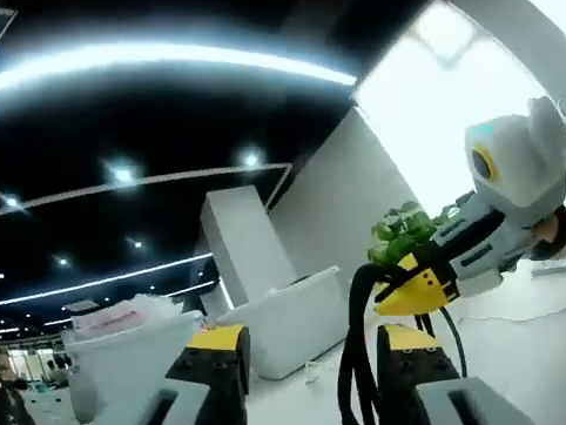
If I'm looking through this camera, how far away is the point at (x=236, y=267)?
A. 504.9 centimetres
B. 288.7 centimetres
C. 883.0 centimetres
B.

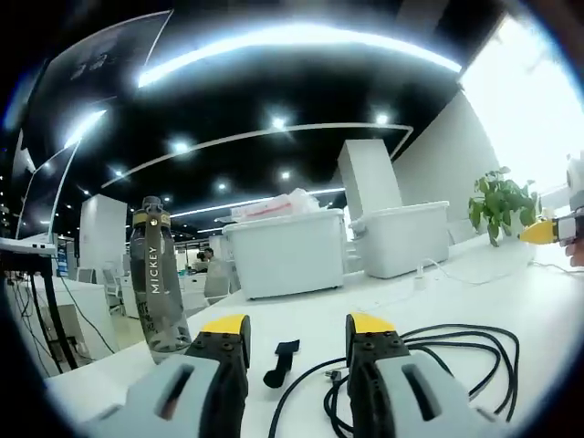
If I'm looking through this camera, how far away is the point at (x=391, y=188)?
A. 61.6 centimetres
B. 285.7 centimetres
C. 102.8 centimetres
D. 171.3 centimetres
B.

